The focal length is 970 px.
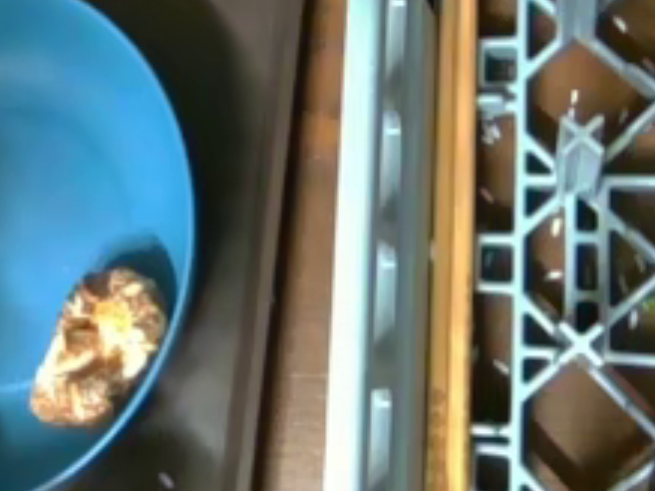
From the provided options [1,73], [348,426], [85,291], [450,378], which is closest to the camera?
[348,426]

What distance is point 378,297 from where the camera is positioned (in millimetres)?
270

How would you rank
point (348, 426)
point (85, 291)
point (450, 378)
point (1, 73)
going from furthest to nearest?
point (1, 73) → point (85, 291) → point (450, 378) → point (348, 426)

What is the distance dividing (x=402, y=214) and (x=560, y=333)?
0.078 m

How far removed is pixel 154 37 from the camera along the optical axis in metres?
0.384

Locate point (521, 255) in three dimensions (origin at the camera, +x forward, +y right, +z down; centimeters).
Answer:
(33.5, 6.1, 0.3)

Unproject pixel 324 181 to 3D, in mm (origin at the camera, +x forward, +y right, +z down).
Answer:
(365, -2, -24)

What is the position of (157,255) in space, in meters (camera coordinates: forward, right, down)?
(0.369, -0.066, 0.004)

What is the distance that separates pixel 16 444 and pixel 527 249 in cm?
20.1

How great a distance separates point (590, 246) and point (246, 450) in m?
0.133

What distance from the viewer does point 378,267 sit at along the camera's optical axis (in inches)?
10.45

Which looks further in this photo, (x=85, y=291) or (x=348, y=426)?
(x=85, y=291)

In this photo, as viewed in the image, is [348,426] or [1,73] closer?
[348,426]

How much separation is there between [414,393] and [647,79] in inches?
4.90

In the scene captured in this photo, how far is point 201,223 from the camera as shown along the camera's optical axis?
37.1 centimetres

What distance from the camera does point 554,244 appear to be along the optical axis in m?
0.336

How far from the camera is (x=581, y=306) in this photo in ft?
1.094

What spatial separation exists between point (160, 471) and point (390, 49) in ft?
0.595

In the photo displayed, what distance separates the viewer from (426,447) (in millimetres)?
325

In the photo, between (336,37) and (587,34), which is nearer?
(587,34)

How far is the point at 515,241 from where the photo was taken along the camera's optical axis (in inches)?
13.21

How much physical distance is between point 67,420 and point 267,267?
9.1 centimetres

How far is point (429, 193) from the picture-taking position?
1.039 feet
